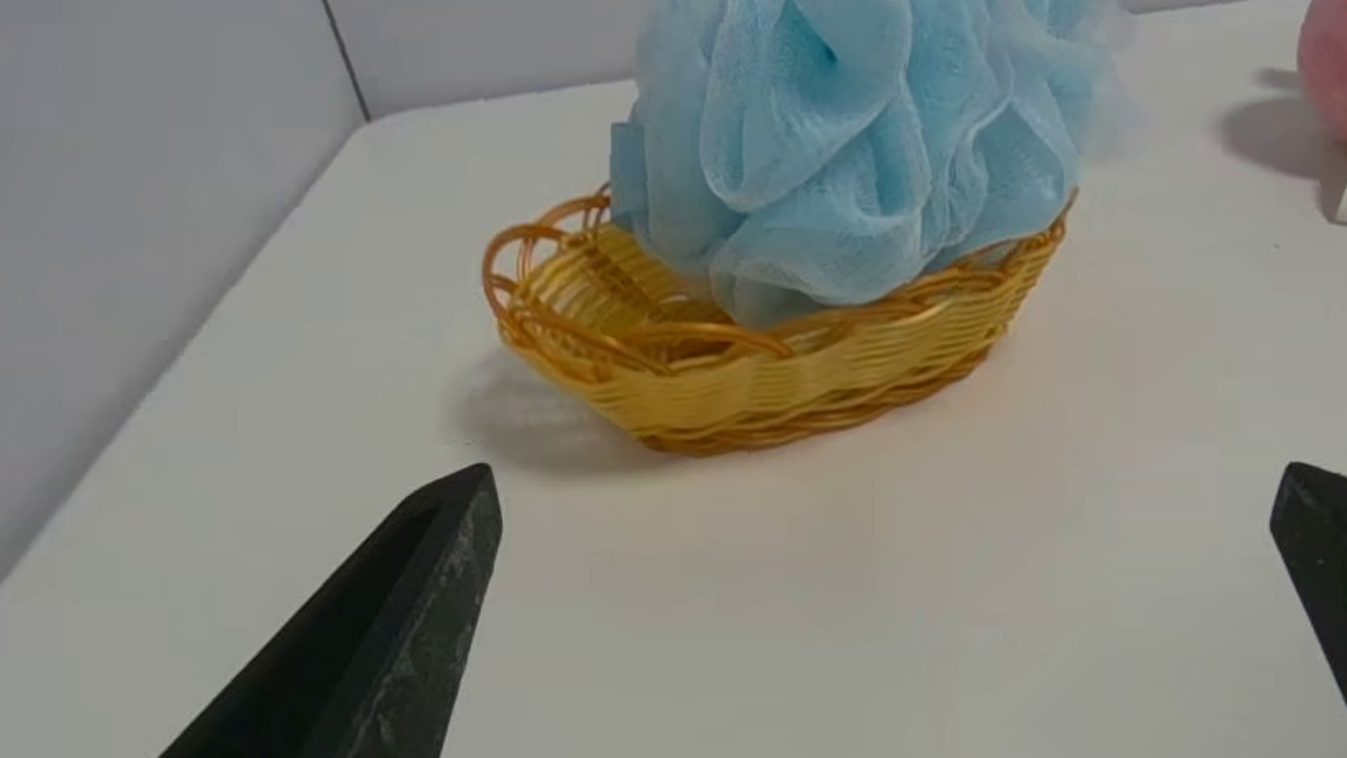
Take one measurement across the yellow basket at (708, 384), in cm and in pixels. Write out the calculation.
Real size ≈ 14.5 cm
Opposite edges: (496, 315), (996, 340)
Size in pixels = √((996 - 496)² + (340 - 315)²) = 501 px
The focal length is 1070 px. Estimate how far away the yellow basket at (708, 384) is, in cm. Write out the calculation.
Distance = focal length · real size / size in pixels = 1070 · 14.5 / 501 = 31.0 cm
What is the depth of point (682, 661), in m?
0.26
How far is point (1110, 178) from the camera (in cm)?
43.1
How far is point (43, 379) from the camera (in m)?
0.35
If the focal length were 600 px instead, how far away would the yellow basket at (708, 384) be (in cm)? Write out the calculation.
Distance = focal length · real size / size in pixels = 600 · 14.5 / 501 = 17.4 cm
